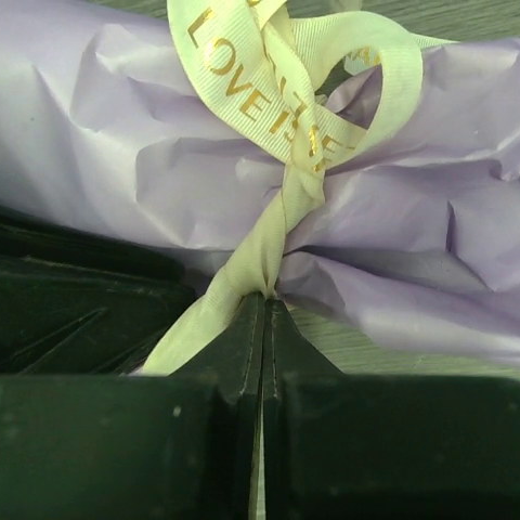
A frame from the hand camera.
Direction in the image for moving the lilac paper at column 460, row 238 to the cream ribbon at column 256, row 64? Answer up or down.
Up.
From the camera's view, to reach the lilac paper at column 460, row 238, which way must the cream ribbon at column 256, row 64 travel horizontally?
Right.
